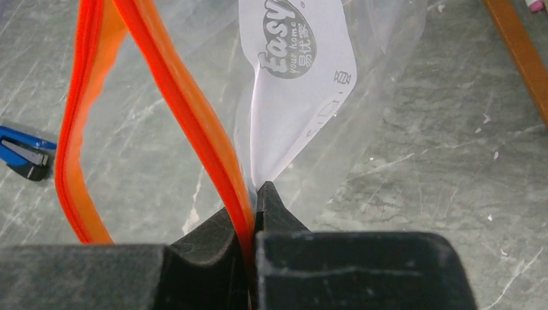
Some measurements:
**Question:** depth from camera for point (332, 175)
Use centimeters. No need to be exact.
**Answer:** 40 centimeters.

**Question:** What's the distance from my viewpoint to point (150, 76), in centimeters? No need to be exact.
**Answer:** 49 centimeters.

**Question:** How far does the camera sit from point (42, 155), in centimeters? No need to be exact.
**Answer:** 50 centimeters.

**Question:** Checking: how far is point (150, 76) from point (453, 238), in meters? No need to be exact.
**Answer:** 0.45 meters.

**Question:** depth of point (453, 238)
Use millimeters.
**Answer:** 350 millimeters.

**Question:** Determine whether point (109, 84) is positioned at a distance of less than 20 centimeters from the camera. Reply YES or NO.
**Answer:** NO.

